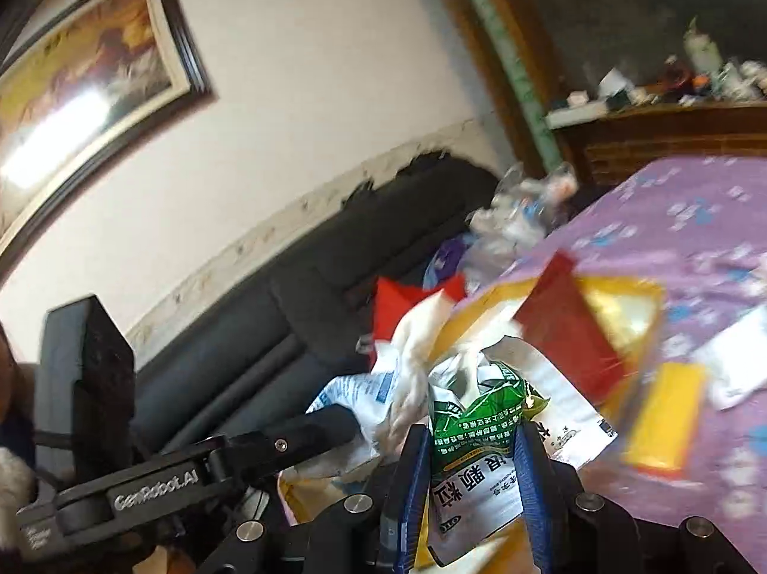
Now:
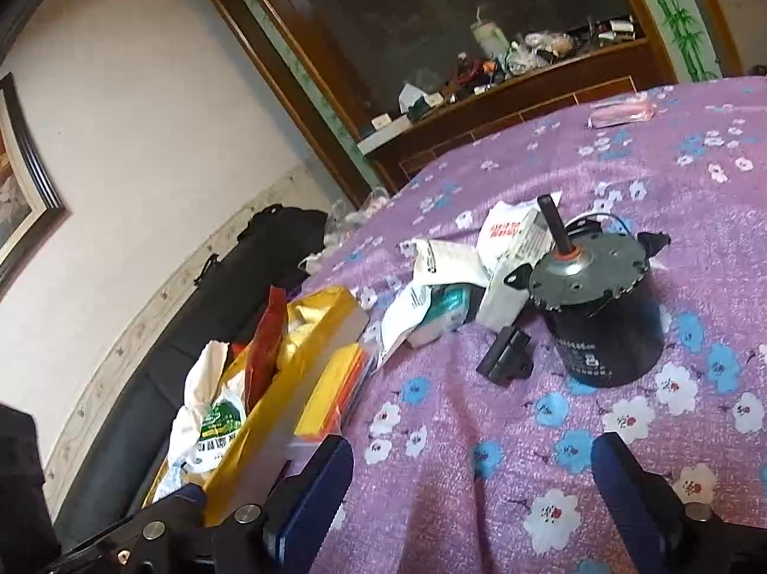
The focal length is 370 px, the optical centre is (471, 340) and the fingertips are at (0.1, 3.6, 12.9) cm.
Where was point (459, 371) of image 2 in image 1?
out of view
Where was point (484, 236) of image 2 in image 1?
out of view
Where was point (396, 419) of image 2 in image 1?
[753, 471]
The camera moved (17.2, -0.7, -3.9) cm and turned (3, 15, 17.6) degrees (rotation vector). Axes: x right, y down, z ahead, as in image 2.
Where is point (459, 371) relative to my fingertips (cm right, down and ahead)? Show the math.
Match in image 1: out of view, so can't triangulate
Depth by eye ≈ 23.3 cm
Right of the camera = (x - centre x) * depth / focal length = (459 - 471) * 23.3 / 370 = -0.8 cm
Down from the camera = (y - centre y) * depth / focal length = (371 - 340) * 23.3 / 370 = 2.0 cm
From the fingertips = (right, down, depth) - fingertips = (-0.8, 2.0, 23.3) - (0.1, 3.6, 12.9) = (-0.9, -1.6, 10.4) cm
Between the fingers? no
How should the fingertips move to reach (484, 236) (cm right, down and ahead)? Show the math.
Match in image 1: out of view, so can't triangulate
Depth by eye ≈ 33.0 cm
Right of the camera ≈ 1.2 cm
Down from the camera ≈ -9.6 cm
From the fingertips = (right, down, depth) - fingertips = (1.2, -9.6, 33.0) - (0.1, 3.6, 12.9) = (1.1, -13.2, 20.1) cm
Between the fingers? no
